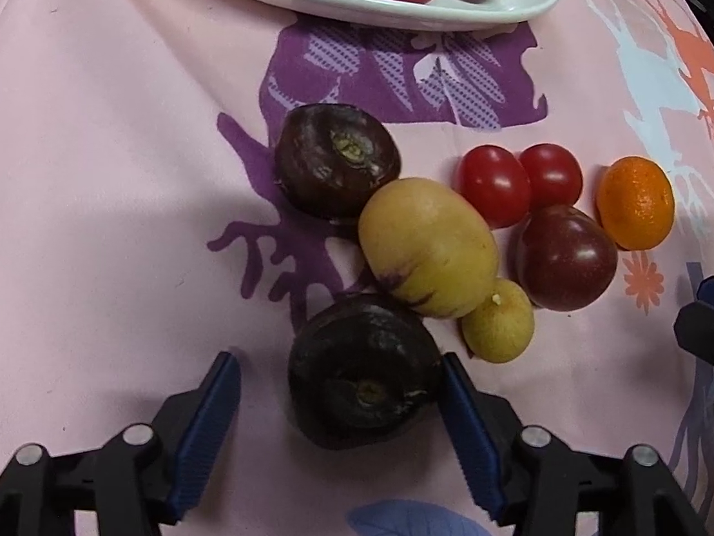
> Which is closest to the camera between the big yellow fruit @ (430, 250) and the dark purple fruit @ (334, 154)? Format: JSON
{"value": "big yellow fruit"}
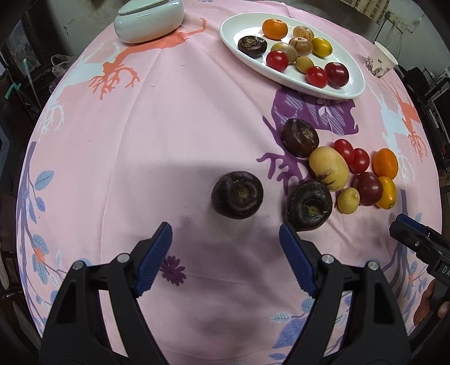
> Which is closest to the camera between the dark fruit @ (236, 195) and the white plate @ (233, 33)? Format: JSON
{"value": "dark fruit"}
